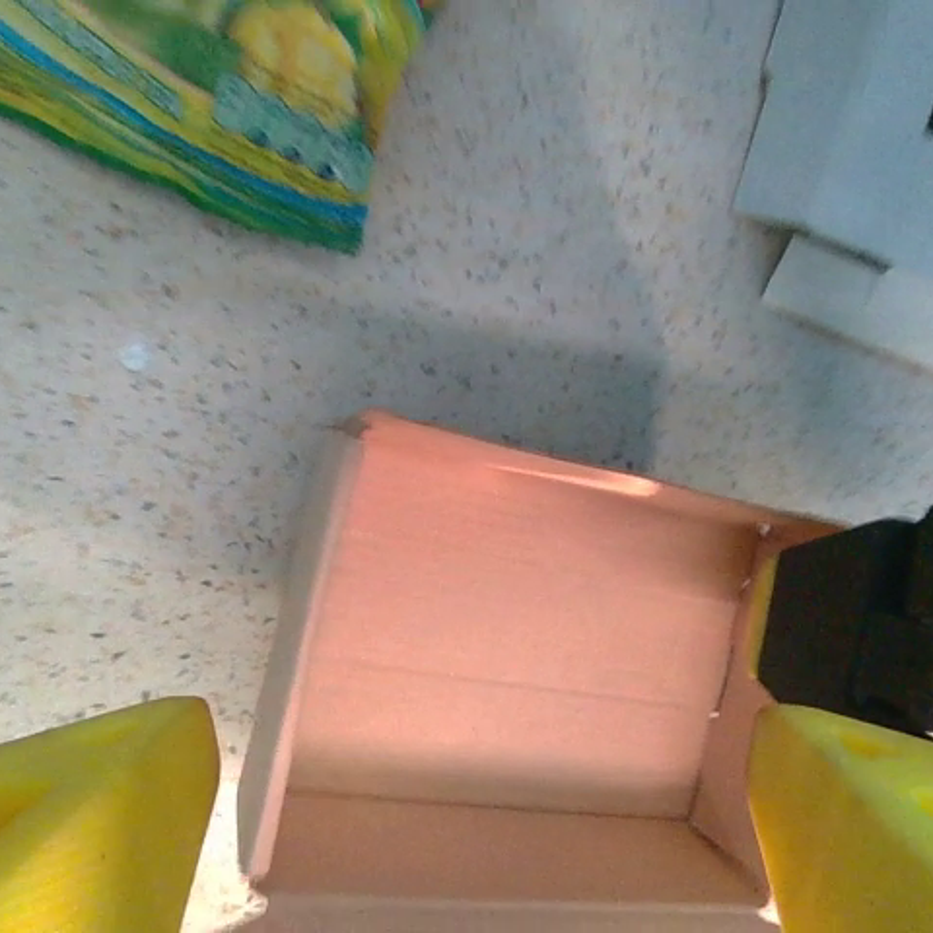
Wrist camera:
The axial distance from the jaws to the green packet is thirteen centimetres.
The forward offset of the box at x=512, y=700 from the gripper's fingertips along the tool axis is eleven centimetres.
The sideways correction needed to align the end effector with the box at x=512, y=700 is one centimetre right.
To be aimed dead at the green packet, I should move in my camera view up.
